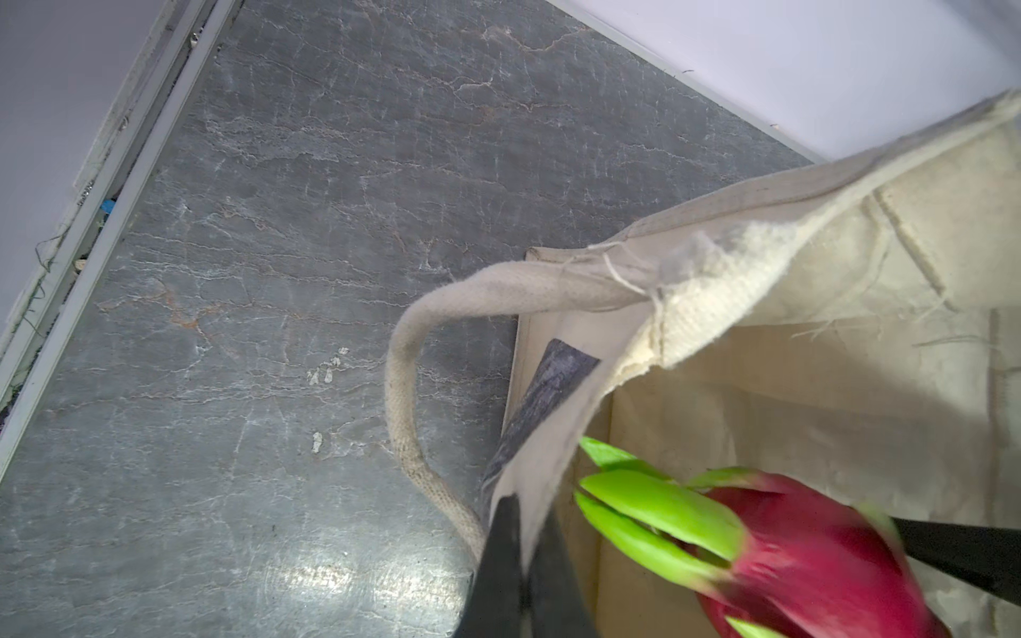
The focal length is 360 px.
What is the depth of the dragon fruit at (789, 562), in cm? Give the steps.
Actual size: about 13.1 cm
Endpoints: (593, 525), (919, 588)
Size in the image = sqrt((919 - 593)^2 + (588 - 525)^2) = 332 px
Distance from the camera = focal length * actual size / size in the image = 360 * 13.1 / 332 = 14.2 cm
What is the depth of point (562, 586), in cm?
6.5
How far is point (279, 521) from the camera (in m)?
0.266
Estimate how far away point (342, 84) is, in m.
0.323
